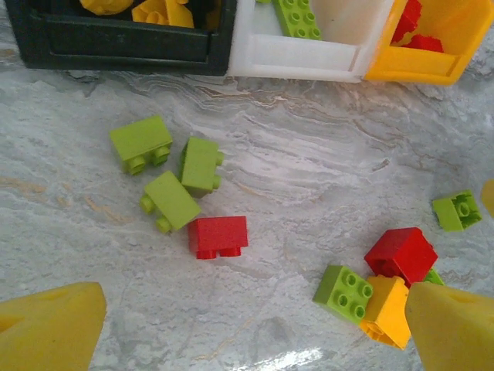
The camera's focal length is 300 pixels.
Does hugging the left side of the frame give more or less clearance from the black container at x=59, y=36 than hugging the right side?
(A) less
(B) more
(A)
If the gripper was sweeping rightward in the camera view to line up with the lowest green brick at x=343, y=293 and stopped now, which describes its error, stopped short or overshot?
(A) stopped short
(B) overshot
(A)
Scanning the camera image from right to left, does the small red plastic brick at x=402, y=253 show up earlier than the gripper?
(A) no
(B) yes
(B)
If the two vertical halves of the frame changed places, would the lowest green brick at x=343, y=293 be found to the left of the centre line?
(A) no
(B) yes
(B)
